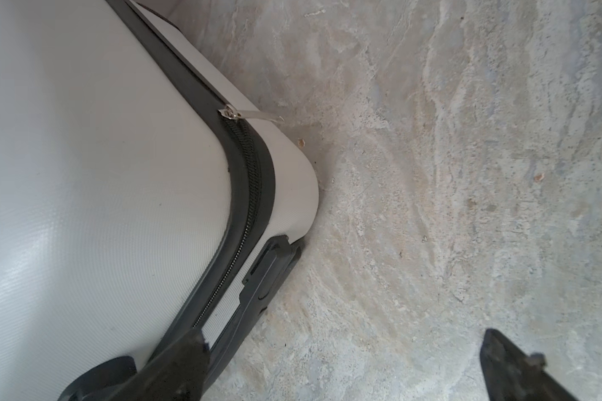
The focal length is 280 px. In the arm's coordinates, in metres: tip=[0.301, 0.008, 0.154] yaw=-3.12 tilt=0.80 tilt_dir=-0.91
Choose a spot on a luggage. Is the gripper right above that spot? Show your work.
Luggage: at (134, 201)
Going straight down, the gripper lands at: (431, 278)
Offset right in the image ≈ -0.090 m
Offset up in the image ≈ 0.047 m
Image right, in the arm's axes = (cos(yaw), sin(yaw)) = (cos(-3.12), sin(-3.12)) = (-1.000, -0.022)
Image up, in the arm's axes = (-sin(yaw), cos(yaw)) = (0.022, -1.000)
Move = offset right * image right + offset up * image up = -0.090 * (-1.000, -0.022) + 0.047 * (0.022, -1.000) = (0.091, -0.045) m
Target = tip + move = (0.301, 0.008) + (0.091, -0.045) = (0.392, -0.037) m
Distance to move = sqrt(0.091^2 + (-0.045)^2) = 0.102 m
Lined up (within 0.02 m)? 0.102 >= 0.02, so no
